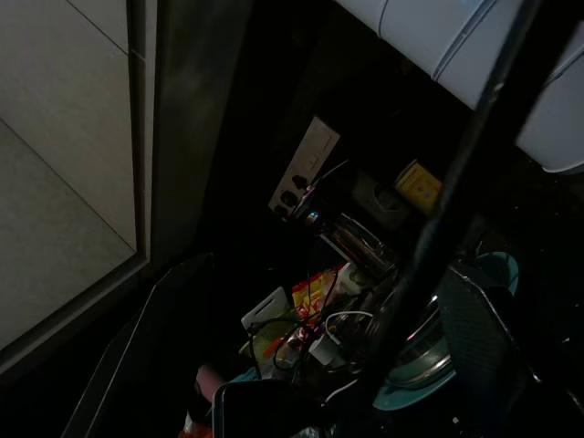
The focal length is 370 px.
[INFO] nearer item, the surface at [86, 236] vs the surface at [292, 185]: the surface at [292, 185]
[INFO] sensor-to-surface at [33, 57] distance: 75.6 centimetres
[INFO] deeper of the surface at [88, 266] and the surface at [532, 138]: the surface at [88, 266]
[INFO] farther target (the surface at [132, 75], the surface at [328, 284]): the surface at [328, 284]
